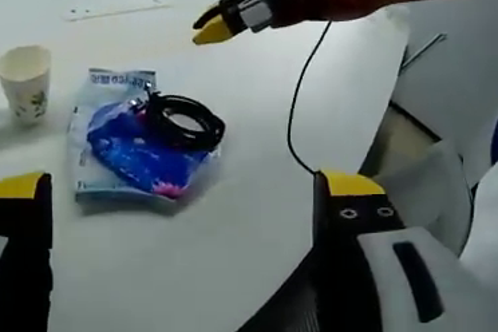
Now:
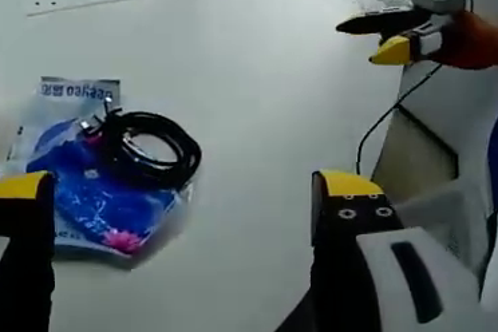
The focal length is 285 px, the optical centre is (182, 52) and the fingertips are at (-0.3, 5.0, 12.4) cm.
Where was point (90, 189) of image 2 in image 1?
[139, 151]
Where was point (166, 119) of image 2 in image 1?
[194, 102]
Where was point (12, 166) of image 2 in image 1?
[72, 138]
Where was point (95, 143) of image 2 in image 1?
[141, 117]
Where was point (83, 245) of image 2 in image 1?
[137, 192]
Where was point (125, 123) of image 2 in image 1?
[163, 103]
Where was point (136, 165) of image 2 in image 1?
[175, 132]
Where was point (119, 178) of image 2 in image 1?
[162, 143]
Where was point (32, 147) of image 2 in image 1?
[87, 123]
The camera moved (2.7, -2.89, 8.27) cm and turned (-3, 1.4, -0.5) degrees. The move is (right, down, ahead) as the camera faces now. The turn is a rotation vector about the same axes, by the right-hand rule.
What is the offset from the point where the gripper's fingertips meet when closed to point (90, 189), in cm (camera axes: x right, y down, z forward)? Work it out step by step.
In image 1: (139, 151)
Lens distortion: too large to triangulate
Depth: about 22.8 cm
Right of the camera: about -8.4 cm
Down from the camera: about 12.5 cm
Offset = (right, down, depth) - fingertips = (-8.4, 12.5, 22.8) - (-0.3, 5.0, 12.4) = (-8.1, 7.5, 10.4) cm
Would closing now pinch that exact spot? no
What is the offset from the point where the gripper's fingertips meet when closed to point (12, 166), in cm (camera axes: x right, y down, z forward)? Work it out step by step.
In image 1: (72, 138)
Lens distortion: too large to triangulate
Depth: about 22.3 cm
Right of the camera: about -16.4 cm
Down from the camera: about 11.1 cm
Offset = (right, down, depth) - fingertips = (-16.4, 11.1, 22.3) - (-0.3, 5.0, 12.4) = (-16.1, 6.1, 9.9) cm
Would closing now pinch that exact spot? no
